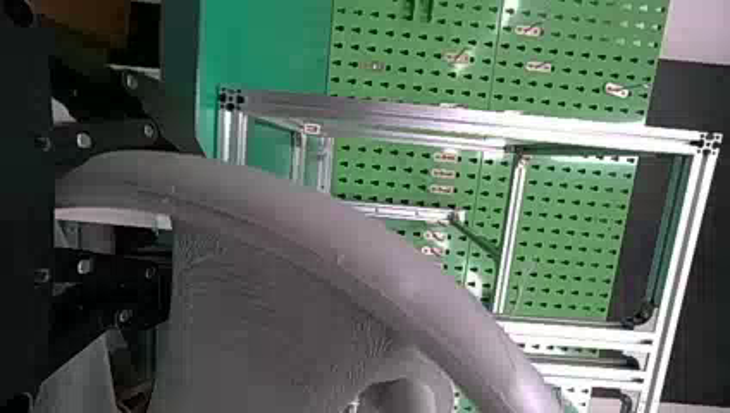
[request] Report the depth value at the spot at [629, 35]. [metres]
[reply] 1.115 metres from the camera.
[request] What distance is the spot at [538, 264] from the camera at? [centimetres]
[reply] 121.1 centimetres, roughly.
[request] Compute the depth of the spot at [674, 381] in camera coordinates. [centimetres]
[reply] About 135.7 centimetres from the camera.
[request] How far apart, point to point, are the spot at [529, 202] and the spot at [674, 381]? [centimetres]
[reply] 91.5 centimetres
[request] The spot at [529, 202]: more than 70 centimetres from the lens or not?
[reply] Yes.
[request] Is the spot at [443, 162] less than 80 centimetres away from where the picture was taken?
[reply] No.
